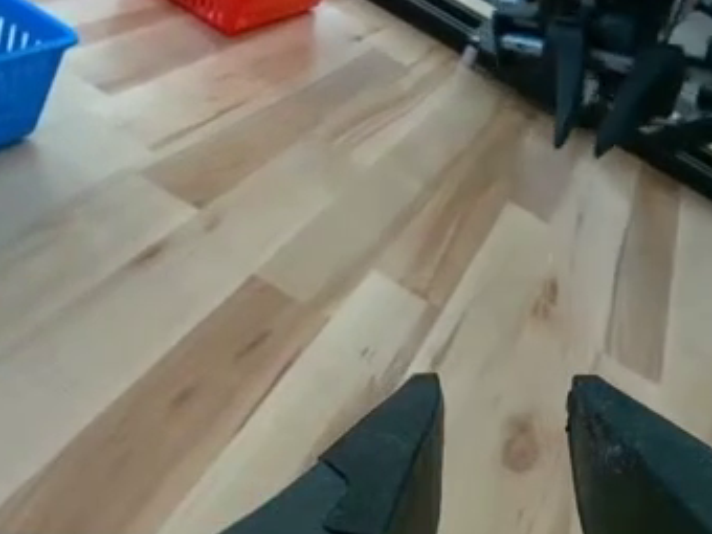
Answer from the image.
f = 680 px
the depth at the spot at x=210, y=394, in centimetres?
28.2
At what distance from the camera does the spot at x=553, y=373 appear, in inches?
14.0
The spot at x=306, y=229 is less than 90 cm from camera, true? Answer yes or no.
Yes
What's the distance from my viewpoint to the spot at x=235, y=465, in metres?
0.262
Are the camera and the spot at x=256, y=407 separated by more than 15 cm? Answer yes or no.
Yes
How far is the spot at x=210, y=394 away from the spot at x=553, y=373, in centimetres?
18.1
